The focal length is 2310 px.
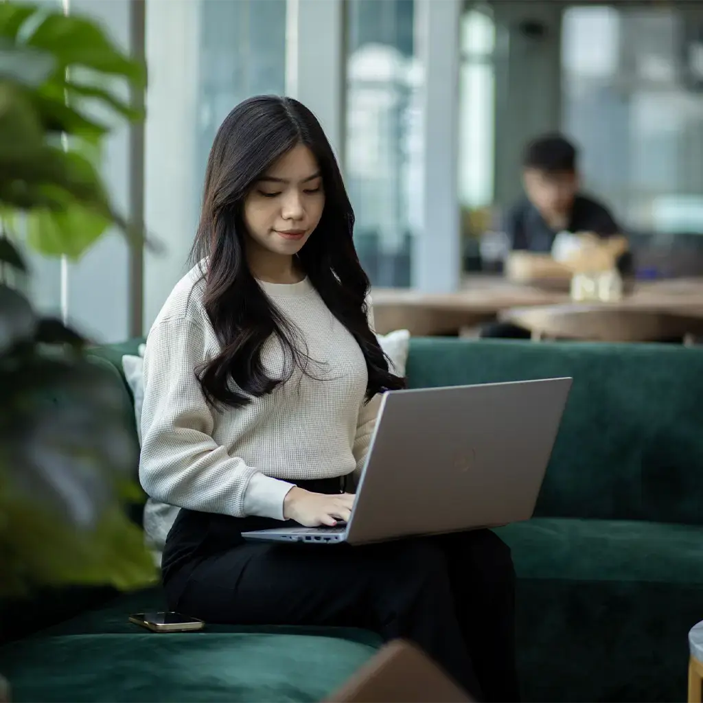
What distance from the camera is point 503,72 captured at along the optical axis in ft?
69.2

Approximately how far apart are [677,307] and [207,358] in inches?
190

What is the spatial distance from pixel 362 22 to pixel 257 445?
883 centimetres

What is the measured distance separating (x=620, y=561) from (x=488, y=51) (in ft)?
54.3

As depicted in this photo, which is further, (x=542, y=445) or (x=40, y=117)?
(x=542, y=445)

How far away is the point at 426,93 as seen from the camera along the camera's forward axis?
1185 centimetres

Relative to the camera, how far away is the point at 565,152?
9.91 m

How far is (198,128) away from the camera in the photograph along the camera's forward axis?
7272mm

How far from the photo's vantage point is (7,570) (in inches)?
71.3

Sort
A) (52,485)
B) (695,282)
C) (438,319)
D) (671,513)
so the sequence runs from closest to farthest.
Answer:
(52,485), (671,513), (438,319), (695,282)

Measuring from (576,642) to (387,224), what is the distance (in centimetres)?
859

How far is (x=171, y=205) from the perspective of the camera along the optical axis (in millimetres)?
6869

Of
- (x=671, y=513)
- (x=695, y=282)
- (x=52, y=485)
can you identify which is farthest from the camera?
(x=695, y=282)

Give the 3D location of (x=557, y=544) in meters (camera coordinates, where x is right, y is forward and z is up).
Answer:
(0.43, 4.84, -0.41)

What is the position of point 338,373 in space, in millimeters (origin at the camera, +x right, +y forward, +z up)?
(-23, 4119, -40)

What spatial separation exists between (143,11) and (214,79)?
6.65 feet

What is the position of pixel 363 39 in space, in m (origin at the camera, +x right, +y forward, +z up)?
(0.07, 12.64, 1.71)

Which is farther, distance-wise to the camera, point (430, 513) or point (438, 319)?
point (438, 319)

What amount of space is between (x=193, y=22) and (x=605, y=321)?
5.85 feet

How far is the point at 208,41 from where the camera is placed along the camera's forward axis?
7599 millimetres

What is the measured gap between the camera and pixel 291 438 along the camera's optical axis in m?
3.96

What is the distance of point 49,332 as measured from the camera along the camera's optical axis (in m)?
1.92

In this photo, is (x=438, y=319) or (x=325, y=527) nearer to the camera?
(x=325, y=527)
